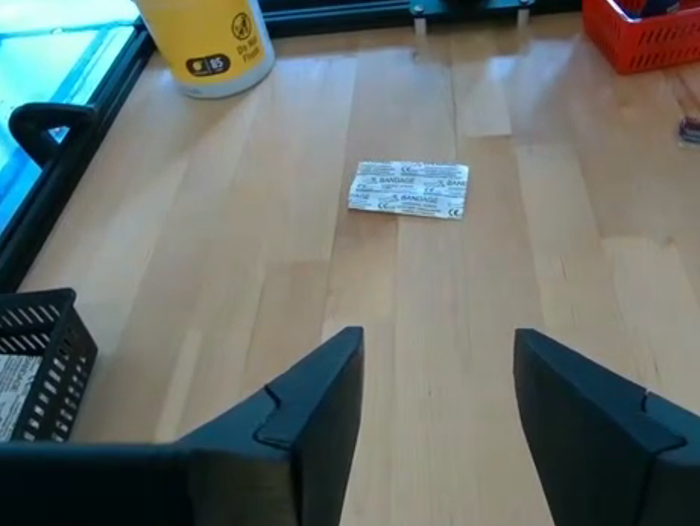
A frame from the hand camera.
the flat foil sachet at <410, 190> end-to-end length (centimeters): 9.3
